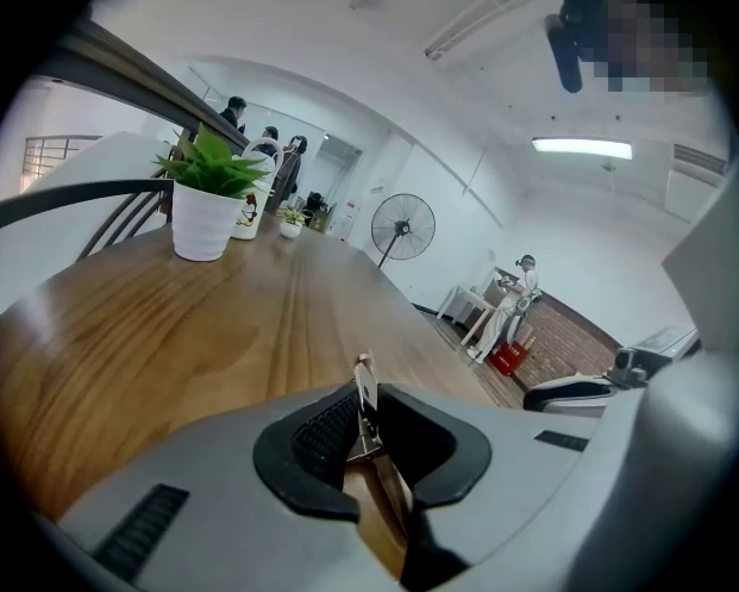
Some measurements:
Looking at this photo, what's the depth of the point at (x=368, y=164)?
Approximately 3102 millimetres.
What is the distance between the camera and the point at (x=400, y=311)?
I'd say 408 millimetres.
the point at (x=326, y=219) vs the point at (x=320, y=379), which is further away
Probably the point at (x=326, y=219).
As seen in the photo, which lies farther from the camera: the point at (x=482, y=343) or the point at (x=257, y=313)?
The point at (x=482, y=343) sits farther back.
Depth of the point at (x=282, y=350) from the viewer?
The depth is 158 millimetres.
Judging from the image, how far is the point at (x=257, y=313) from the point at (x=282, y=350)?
I get 58 millimetres.
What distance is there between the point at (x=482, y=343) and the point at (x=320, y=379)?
It comes to 2784 millimetres.
